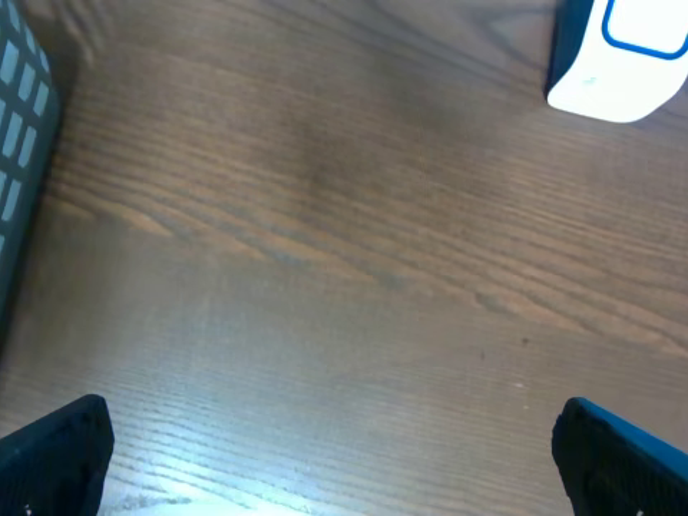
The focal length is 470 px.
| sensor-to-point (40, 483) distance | 75 millimeters |
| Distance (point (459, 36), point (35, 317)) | 409 millimeters |
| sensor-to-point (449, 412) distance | 365 millimeters |
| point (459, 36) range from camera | 405 millimeters |
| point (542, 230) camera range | 393 millimeters |
